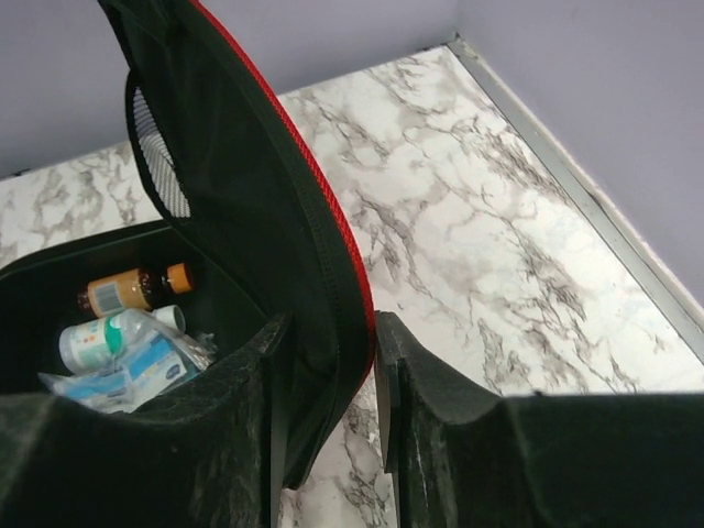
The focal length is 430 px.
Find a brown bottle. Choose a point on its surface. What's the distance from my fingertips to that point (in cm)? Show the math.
Where the fingertips would meet: at (334, 319), depth ≈ 14.9 cm
Brown bottle: at (143, 288), depth ≈ 41.0 cm
Forward = object depth - fingertip depth = 41.0 - 14.9 = 26.1 cm
Right of the fingertips ≈ -19.4 cm
Down from the fingertips ≈ 0.4 cm
Straight-line distance = √(forward² + right² + down²) = √(26.1² + (-19.4)² + 0.4²) = 32.5 cm
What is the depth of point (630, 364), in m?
0.39
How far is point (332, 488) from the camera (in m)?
0.36
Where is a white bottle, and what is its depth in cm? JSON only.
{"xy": [89, 345], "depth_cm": 37.9}
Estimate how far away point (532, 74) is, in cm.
54.0
